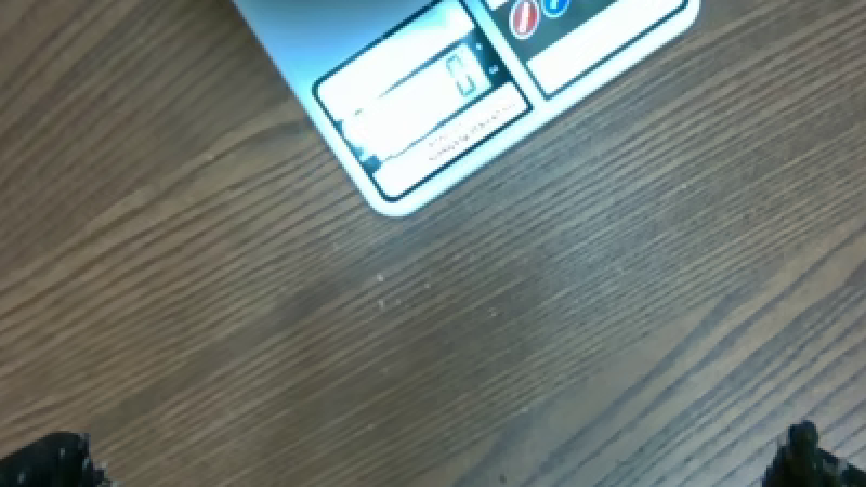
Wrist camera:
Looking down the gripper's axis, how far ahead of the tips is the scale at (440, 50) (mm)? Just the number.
201
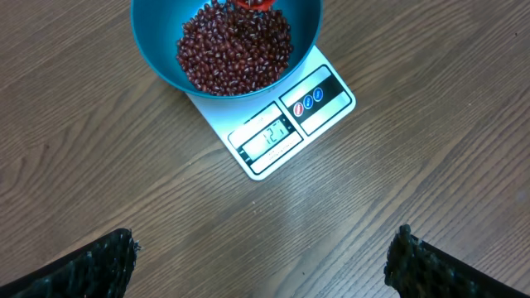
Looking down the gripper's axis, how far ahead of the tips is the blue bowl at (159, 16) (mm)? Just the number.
223
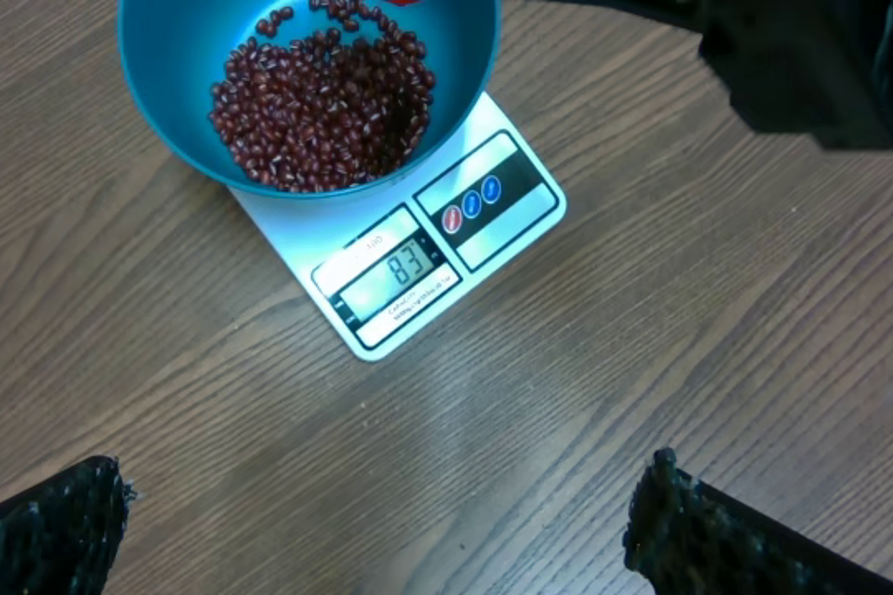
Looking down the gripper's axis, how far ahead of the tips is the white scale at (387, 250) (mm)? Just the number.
213
